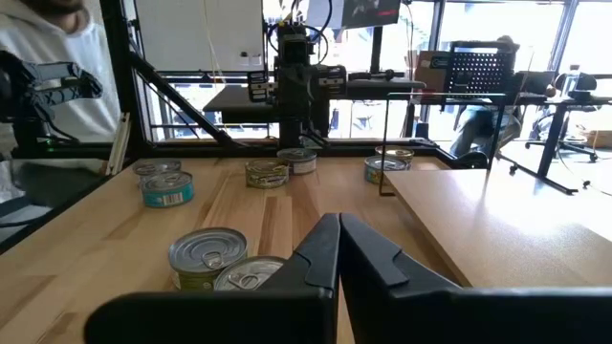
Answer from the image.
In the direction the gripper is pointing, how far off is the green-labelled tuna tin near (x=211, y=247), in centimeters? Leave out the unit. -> 20.4
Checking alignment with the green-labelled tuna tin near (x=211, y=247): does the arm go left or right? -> left
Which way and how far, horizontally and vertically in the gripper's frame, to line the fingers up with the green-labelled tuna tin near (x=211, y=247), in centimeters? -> 12.5 to the left and 14.9 down
